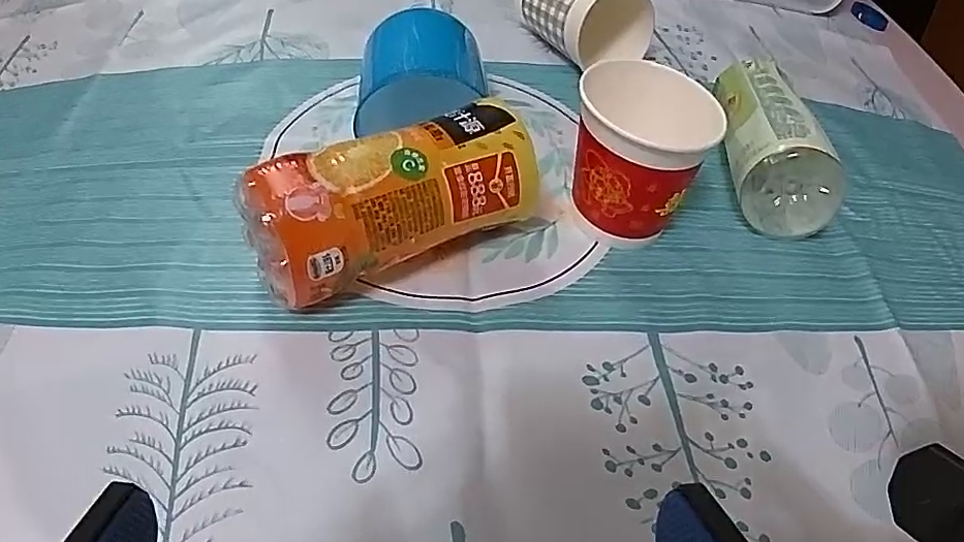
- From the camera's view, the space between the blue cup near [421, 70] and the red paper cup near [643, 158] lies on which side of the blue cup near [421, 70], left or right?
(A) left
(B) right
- B
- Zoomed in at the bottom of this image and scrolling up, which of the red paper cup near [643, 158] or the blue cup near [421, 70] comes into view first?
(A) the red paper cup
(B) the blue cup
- A
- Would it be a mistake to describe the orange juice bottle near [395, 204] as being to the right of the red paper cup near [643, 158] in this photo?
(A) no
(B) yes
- B
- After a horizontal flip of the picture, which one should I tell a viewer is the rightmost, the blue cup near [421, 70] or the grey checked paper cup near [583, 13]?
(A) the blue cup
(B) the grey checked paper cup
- A
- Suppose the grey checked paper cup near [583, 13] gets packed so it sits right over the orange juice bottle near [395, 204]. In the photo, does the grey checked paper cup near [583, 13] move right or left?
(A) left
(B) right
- A
